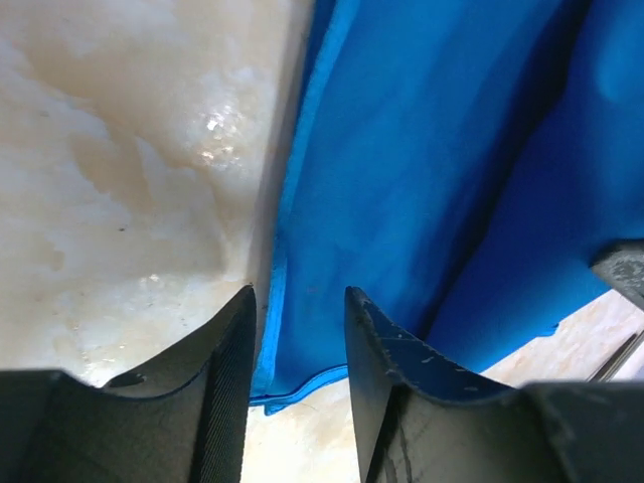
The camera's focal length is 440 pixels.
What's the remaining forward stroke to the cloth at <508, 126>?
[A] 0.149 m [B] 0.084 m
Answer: [B] 0.084 m
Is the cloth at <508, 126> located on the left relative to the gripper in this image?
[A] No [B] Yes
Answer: [A] No
